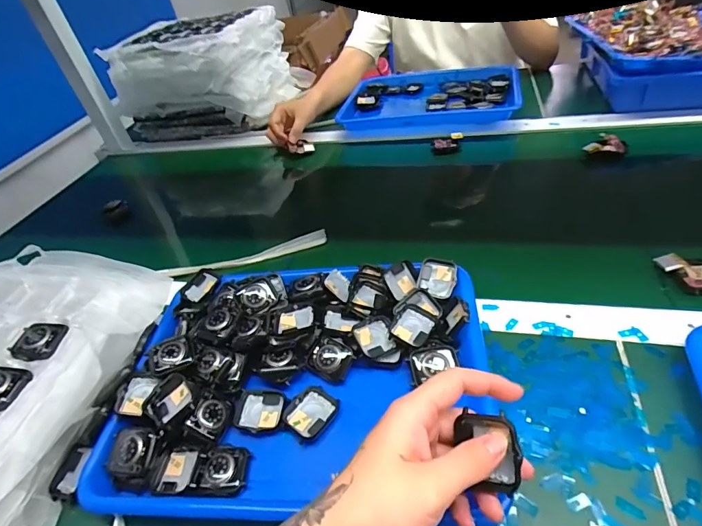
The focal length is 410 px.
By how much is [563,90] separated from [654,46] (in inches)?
9.51

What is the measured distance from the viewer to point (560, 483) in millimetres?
301

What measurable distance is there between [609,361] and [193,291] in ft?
1.40

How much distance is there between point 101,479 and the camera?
335mm

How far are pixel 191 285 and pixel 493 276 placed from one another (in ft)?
2.90

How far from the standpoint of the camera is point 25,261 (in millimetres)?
464

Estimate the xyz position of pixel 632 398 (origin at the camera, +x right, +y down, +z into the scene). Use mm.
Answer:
(227, 109, 340)

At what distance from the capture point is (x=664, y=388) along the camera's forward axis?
34.2 cm

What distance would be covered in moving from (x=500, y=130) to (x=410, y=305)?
1.441 feet

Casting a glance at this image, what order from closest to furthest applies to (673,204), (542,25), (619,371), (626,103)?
(619,371)
(626,103)
(542,25)
(673,204)

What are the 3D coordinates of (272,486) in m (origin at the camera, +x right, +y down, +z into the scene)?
(-0.063, 0.179, 0.330)

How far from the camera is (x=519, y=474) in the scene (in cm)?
24.8

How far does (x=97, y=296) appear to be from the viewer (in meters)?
0.41

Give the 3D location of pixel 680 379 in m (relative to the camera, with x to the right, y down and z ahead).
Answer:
(0.270, 0.095, 0.346)

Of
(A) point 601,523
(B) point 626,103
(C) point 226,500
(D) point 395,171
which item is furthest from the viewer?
(D) point 395,171

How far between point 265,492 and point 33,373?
227 mm

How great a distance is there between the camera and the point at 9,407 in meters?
0.33

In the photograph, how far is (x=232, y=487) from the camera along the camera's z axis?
1.063 ft

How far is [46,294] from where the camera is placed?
43.3 cm

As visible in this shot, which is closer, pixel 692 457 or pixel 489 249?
pixel 692 457

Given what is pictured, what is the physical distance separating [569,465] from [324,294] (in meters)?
0.25

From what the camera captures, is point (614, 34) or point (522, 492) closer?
point (522, 492)
